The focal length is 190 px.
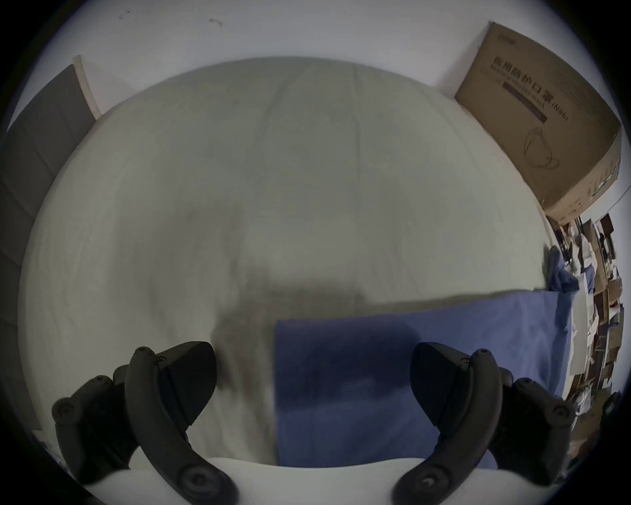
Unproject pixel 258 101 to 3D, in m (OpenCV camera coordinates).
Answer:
(-0.069, -0.185, 0.176)

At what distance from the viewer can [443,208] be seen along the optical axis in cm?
13.4

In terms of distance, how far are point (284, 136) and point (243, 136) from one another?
3.7 cm

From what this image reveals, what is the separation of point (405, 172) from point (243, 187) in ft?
0.431

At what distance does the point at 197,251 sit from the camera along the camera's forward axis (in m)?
0.099

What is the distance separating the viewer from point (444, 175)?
0.501ft

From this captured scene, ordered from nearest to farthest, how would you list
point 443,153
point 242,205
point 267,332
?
point 267,332 < point 242,205 < point 443,153

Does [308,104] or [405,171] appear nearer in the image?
[405,171]

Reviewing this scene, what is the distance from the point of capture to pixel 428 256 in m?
0.114

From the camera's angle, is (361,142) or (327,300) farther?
(361,142)

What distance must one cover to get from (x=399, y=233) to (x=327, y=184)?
5.9 centimetres

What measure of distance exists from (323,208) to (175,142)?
173 mm

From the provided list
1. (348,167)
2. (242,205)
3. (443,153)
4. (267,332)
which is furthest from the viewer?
(443,153)

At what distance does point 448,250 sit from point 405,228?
39 millimetres

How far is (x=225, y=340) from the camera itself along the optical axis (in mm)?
84

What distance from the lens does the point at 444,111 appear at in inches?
10.28

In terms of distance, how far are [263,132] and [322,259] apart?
0.131 metres

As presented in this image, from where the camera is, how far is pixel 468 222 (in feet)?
0.437

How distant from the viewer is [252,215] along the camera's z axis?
0.367 ft

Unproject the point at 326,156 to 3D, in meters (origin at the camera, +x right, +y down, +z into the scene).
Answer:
(0.009, -0.077, 0.139)

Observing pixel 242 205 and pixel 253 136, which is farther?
pixel 253 136

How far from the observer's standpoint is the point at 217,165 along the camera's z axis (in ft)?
0.416

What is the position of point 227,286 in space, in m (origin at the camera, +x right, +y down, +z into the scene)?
(-0.047, 0.018, 0.095)
